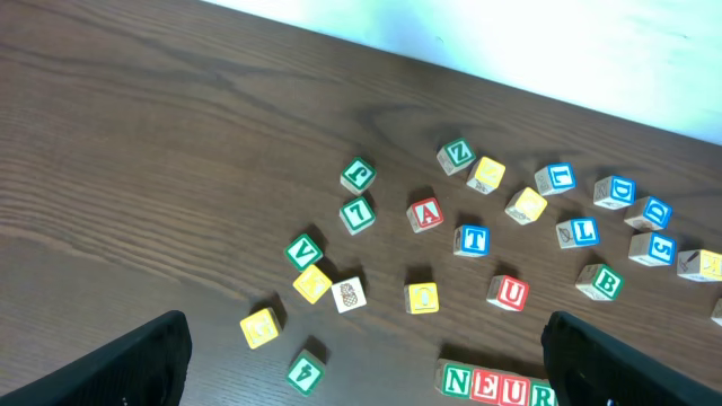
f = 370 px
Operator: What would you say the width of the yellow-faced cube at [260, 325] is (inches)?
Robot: I'd put it at 1.3in.
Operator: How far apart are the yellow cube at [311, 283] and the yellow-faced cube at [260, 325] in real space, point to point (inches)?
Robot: Looks like 2.6in.
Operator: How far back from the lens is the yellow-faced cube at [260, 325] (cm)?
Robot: 36.8cm, roughly.
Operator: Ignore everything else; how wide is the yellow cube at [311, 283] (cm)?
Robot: It's about 3.1cm across.
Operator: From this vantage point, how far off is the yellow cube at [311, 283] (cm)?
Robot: The depth is 38.1cm.
